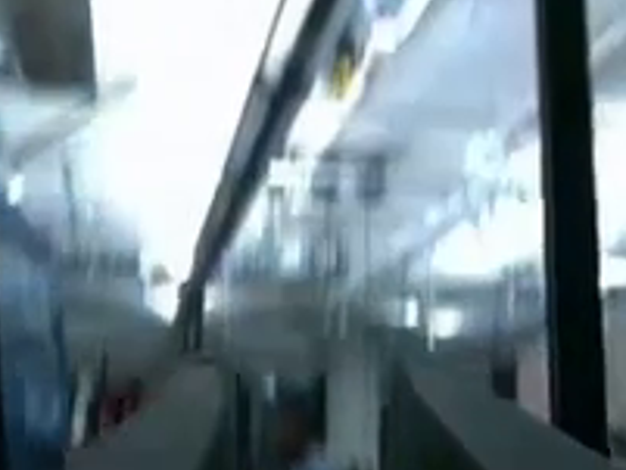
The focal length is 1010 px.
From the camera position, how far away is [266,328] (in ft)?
16.07

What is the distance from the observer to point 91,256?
4783 millimetres

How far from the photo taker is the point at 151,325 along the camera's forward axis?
4.80m

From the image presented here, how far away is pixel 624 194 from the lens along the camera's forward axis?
4.53 m

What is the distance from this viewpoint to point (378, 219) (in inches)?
201.21

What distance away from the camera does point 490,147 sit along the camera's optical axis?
5141 mm

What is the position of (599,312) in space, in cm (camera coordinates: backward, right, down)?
(-82.4, 22.4, 6.1)

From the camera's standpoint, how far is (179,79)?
14.094 ft

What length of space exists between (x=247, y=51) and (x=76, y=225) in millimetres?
1326

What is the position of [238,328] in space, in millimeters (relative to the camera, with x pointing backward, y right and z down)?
(-4880, -375, 449)

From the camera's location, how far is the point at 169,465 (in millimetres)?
78

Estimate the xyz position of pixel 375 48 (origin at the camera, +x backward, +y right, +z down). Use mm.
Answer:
(-4371, 254, -804)

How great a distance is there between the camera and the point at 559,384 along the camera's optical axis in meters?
0.81
